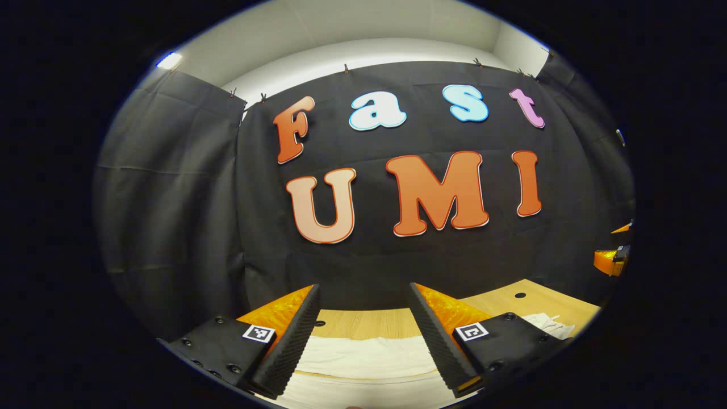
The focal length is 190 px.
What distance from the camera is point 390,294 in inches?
26.18

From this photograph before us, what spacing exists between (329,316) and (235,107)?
1.319 meters

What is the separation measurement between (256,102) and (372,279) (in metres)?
1.188

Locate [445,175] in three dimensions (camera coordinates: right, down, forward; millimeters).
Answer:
(279, -121, 557)

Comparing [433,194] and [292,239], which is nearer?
[433,194]

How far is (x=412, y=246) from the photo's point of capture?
613mm

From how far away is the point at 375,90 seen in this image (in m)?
0.617

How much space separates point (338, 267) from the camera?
686mm

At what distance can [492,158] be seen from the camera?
0.510m

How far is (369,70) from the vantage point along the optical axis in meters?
0.625

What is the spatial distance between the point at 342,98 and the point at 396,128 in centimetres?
30.1

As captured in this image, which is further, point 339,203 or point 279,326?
point 339,203

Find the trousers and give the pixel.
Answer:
(369,358)

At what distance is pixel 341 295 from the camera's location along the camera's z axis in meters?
0.690

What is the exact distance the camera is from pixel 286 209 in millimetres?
709

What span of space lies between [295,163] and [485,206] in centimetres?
76.5

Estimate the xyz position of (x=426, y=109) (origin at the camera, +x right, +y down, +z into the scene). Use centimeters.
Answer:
(24.2, -41.7, 56.3)

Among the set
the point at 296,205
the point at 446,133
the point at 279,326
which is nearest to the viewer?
the point at 279,326
